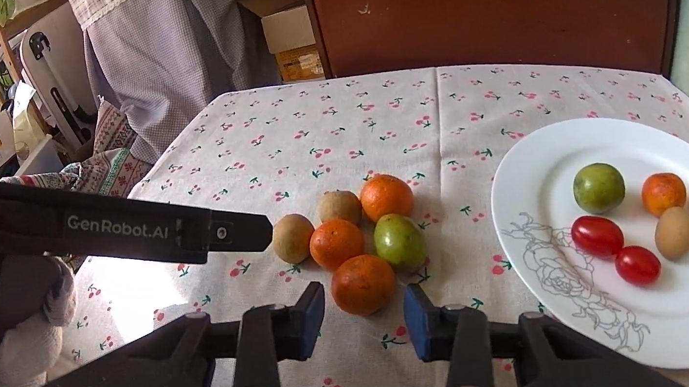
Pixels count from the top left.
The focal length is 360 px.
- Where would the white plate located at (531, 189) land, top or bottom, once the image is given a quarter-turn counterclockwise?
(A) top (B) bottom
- (A)
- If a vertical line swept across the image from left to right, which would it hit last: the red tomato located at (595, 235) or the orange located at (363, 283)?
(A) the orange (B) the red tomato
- (B)
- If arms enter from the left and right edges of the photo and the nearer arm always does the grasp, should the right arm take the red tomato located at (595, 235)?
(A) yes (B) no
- (A)
